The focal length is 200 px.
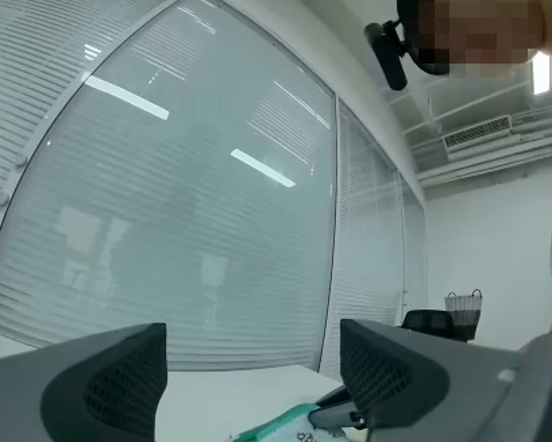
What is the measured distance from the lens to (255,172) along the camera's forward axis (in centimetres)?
69.7

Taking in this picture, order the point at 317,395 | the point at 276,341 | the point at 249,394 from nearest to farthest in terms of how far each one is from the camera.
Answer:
the point at 249,394, the point at 317,395, the point at 276,341

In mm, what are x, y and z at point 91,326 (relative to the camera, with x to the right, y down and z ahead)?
(-407, 236, 317)

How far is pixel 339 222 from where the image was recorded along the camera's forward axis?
3.188ft

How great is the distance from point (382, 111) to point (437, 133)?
3.839 ft

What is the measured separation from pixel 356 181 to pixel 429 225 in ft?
7.104

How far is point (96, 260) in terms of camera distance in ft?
1.162

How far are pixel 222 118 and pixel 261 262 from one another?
20.07 inches

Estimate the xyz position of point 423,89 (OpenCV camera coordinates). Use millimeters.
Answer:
(1758, -1539, 1897)

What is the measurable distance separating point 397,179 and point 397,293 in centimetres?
108.8

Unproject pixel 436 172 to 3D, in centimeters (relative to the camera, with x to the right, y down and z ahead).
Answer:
(219.2, -66.2, 237.2)

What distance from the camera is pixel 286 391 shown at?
432 millimetres

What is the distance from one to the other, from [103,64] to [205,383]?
3.021 ft

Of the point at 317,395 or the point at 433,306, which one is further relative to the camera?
the point at 433,306

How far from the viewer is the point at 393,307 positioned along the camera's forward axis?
1320mm

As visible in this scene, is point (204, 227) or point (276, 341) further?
point (276, 341)

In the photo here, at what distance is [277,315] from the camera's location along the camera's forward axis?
0.660m

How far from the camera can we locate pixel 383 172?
62.90 inches

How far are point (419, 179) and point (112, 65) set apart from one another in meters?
3.275

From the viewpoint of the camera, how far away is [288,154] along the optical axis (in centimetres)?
82.5

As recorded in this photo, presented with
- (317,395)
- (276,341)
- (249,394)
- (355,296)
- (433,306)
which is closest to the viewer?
(249,394)

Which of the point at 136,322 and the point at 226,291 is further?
the point at 226,291

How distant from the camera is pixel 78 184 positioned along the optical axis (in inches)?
13.61
